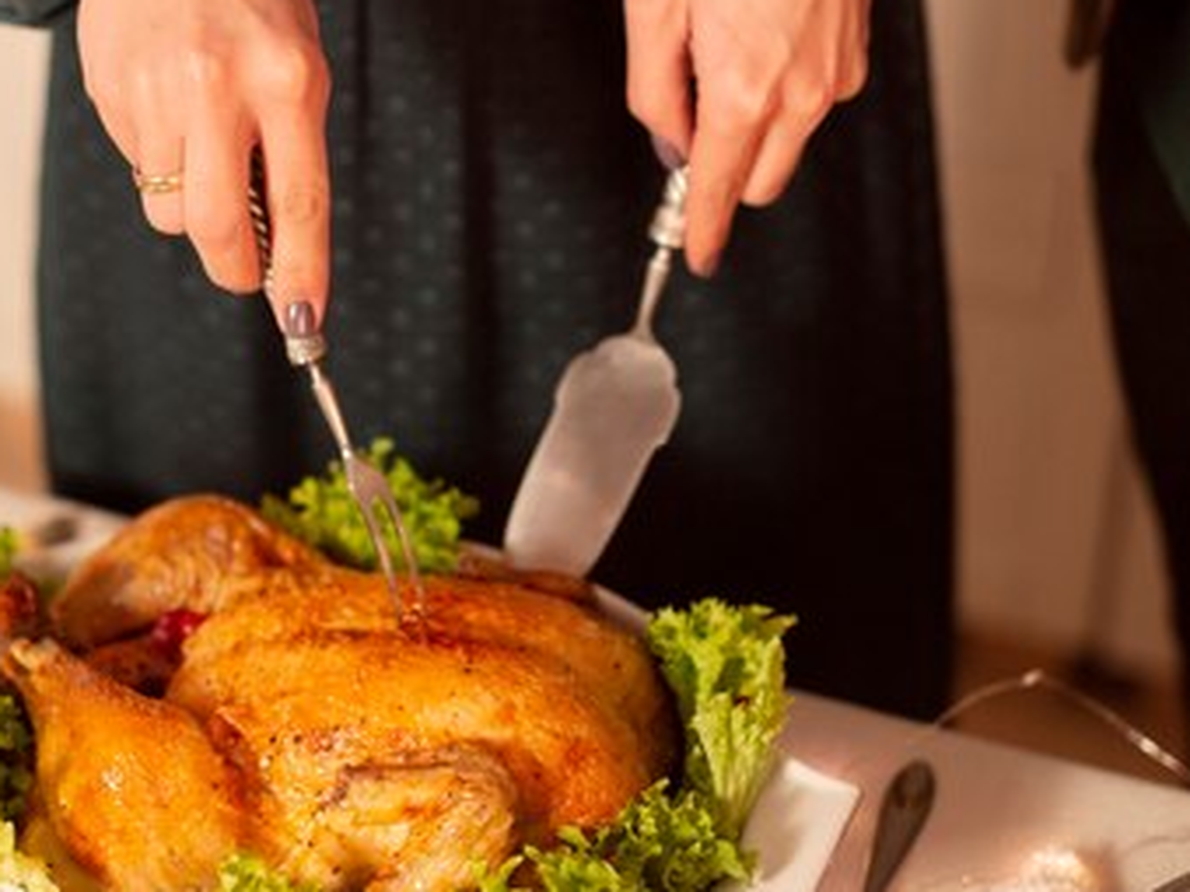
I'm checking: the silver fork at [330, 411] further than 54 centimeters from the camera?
Yes

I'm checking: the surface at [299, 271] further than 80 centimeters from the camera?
Yes

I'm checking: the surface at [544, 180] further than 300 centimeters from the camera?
No

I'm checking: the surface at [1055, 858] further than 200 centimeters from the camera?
No

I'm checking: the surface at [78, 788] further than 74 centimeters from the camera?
Yes

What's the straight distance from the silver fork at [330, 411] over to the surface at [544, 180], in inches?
About 12.1 inches

